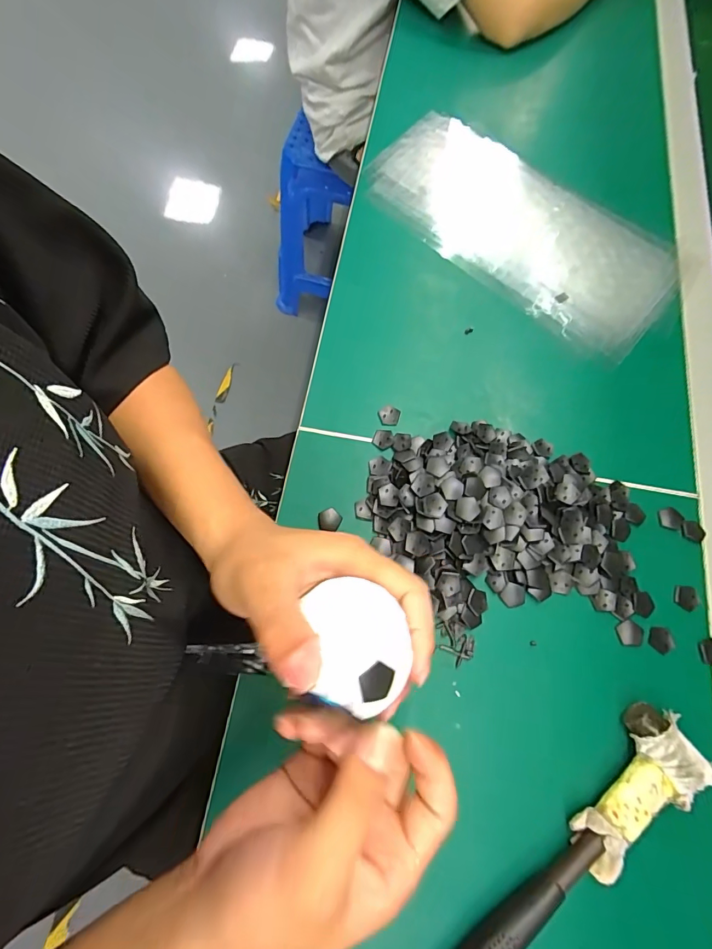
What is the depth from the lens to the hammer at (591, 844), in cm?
26.7
